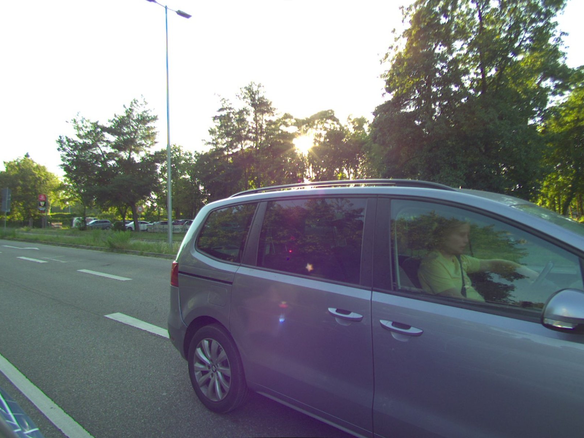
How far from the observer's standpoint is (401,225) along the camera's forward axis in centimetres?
203

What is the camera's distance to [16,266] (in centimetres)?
1204

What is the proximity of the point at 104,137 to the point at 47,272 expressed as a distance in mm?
33253

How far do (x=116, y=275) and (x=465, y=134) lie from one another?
18.6m

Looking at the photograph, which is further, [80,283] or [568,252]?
[80,283]

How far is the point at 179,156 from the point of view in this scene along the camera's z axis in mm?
70624

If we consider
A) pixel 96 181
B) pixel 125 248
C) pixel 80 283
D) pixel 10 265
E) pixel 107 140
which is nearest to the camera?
pixel 80 283

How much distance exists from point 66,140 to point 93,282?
113ft

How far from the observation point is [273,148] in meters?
46.6

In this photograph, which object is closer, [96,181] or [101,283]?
[101,283]

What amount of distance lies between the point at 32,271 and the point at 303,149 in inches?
1510

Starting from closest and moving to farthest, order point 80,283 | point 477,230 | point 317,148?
1. point 477,230
2. point 80,283
3. point 317,148

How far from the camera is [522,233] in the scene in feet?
5.51

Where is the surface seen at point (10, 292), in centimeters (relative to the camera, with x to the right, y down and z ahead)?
(-589, 150, 759)

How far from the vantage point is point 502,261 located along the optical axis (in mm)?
2836

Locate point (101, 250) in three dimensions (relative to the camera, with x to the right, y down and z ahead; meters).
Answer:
(-8.95, 1.43, 17.10)

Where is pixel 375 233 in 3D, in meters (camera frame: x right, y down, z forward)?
(0.45, 0.08, 2.00)

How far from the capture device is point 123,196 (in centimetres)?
3813

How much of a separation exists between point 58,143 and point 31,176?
1532 inches

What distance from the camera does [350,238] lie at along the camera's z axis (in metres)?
2.16

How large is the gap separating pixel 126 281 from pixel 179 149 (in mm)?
65045

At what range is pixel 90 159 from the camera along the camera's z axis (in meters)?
38.1

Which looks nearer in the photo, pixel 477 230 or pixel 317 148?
pixel 477 230
